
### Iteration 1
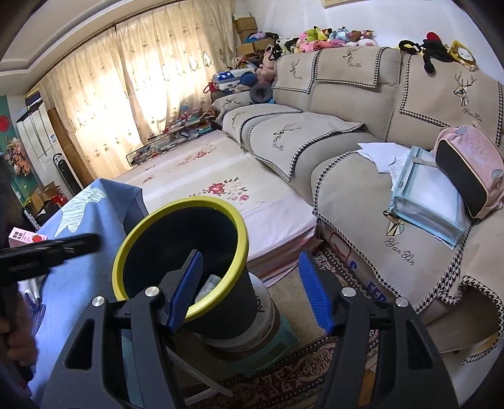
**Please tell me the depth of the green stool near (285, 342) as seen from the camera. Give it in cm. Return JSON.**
{"estimate_cm": 51.4}

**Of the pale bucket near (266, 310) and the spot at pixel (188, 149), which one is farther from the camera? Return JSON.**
{"estimate": "spot at pixel (188, 149)"}

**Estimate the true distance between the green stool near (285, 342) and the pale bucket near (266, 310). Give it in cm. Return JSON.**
{"estimate_cm": 24.1}

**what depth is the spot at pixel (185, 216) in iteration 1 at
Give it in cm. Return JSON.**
{"estimate_cm": 36.1}

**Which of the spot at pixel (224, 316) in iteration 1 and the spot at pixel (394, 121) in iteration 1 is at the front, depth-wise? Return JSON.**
{"estimate": "spot at pixel (224, 316) in iteration 1"}


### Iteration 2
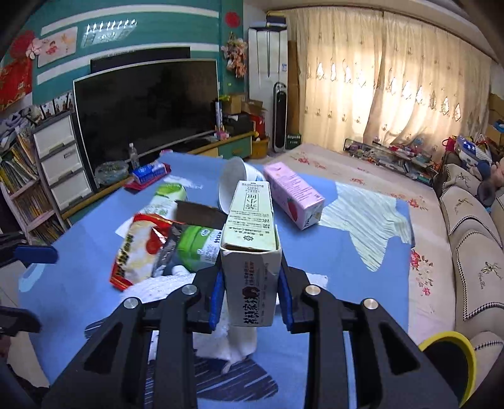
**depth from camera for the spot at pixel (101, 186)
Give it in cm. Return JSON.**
{"estimate_cm": 117.2}

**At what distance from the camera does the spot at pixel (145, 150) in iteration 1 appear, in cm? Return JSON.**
{"estimate_cm": 231.5}


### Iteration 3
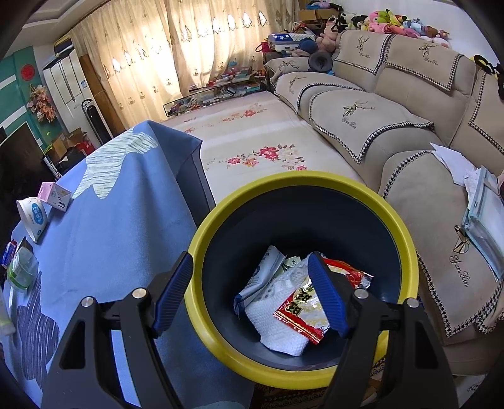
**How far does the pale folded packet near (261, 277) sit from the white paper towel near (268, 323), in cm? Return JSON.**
{"estimate_cm": 7.0}


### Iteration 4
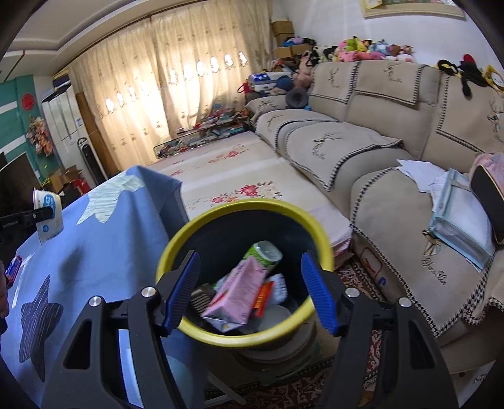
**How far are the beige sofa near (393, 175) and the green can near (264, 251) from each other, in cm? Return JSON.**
{"estimate_cm": 63.0}

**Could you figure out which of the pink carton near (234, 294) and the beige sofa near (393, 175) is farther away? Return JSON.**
{"estimate": "beige sofa"}

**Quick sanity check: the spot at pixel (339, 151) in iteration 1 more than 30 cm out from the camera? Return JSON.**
{"estimate": true}

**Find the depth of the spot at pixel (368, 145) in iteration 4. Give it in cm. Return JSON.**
{"estimate_cm": 81.3}

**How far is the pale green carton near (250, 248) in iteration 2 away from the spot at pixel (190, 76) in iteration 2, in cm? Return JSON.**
{"estimate_cm": 205.7}

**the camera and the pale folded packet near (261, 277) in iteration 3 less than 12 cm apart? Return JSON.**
{"estimate": false}

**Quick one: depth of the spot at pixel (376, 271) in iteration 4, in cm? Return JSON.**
{"estimate_cm": 68.5}

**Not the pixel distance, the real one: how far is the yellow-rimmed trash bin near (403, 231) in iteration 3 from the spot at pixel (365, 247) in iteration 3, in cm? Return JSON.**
{"estimate_cm": 7.0}

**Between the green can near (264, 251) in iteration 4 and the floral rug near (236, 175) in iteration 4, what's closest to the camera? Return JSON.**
{"estimate": "green can"}

